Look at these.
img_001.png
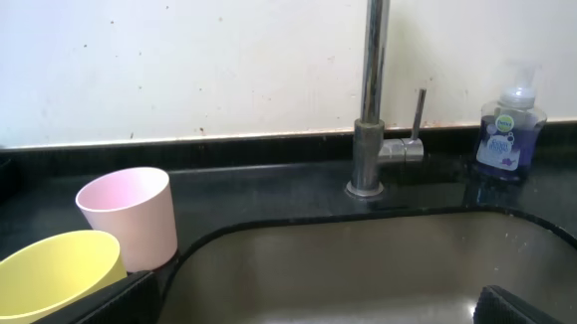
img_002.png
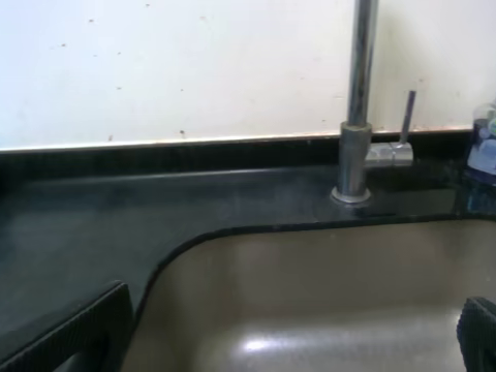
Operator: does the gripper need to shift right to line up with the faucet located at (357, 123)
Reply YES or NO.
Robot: YES
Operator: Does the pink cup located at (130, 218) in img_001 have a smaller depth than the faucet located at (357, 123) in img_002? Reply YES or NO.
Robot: YES
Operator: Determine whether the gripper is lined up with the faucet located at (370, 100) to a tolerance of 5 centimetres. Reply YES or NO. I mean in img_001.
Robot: NO
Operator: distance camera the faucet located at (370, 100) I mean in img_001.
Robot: 38.9 centimetres
